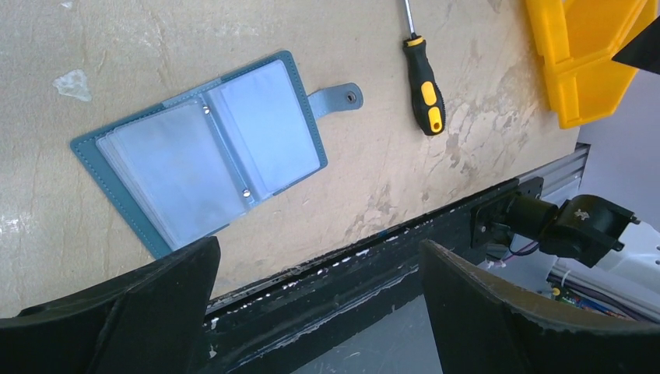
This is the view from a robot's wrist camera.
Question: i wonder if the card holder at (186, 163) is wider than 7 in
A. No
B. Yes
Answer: A

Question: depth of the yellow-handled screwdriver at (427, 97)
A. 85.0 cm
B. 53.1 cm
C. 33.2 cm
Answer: C

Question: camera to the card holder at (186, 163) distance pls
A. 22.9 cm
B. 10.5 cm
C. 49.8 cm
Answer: A

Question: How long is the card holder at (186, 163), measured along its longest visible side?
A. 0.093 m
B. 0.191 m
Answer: B

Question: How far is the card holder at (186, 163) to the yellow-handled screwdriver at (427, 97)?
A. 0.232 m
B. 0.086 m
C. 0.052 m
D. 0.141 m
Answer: A

